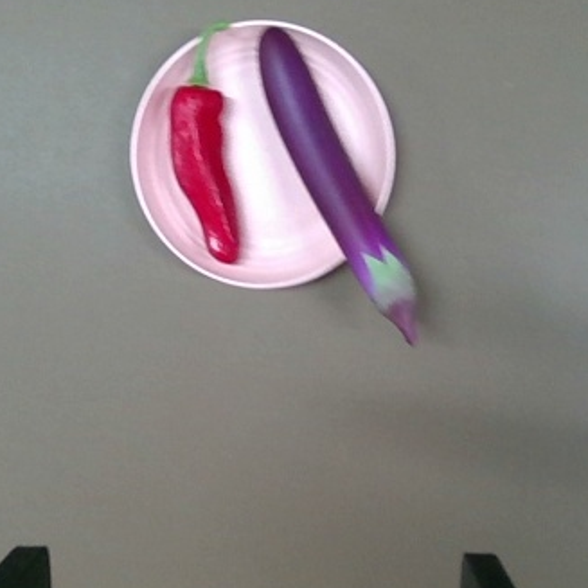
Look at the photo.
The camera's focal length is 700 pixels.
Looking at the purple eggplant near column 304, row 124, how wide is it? Around 1.4 inches
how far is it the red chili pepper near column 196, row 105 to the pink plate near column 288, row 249 Around 5.0 inches
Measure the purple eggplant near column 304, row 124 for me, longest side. Around 9.7 inches
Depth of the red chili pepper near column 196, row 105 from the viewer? Around 20.0 inches
